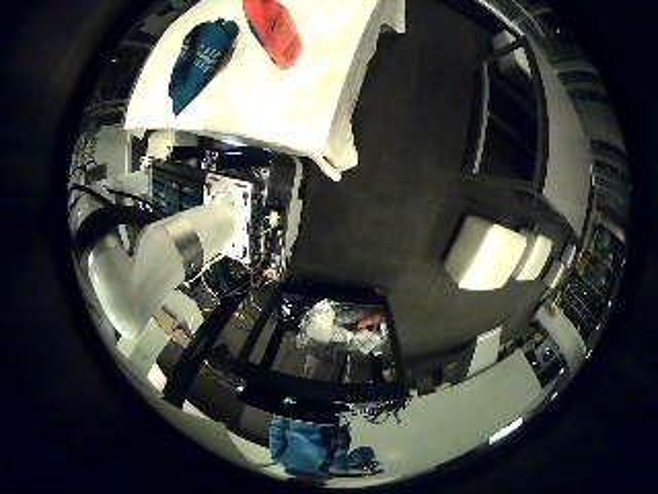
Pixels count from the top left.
1. Guess how far pixel (x=449, y=278) is from the lens. (in centimetres) Roughly is fine. Write numbers in words.
one hundred twenty-four centimetres
2. Can you see a white sheet? (Y/N)
Y
